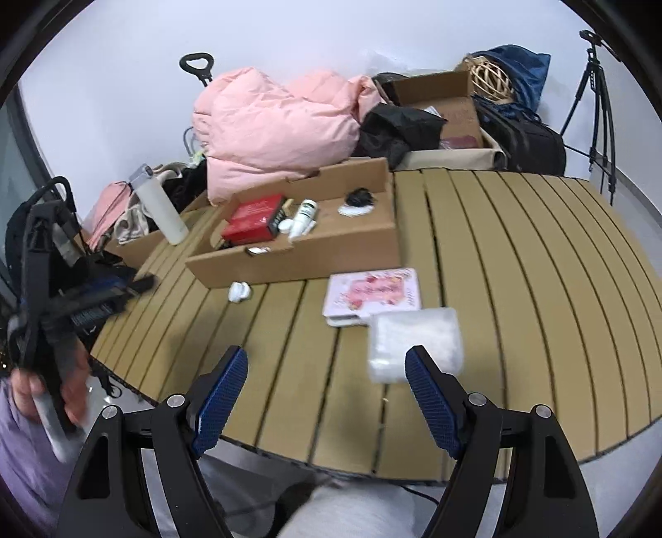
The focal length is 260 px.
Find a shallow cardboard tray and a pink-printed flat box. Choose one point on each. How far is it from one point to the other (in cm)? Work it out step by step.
Shallow cardboard tray: at (352, 244), depth ~ 28.4 cm
Pink-printed flat box: at (375, 296), depth ~ 27.0 cm
Gap across the image ~ 6.2 cm
Depth gap = 28.4 - 27.0 = 1.4 cm
Total distance = sqrt(gap across the image**2 + depth gap**2) = sqrt(6.2**2 + 1.4**2) = 6.4 cm
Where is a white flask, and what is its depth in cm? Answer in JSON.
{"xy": [159, 205], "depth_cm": 49.3}
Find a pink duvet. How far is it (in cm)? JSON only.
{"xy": [277, 128], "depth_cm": 47.0}
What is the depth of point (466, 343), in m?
0.222
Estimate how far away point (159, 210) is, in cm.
49.9
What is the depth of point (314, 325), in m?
0.291
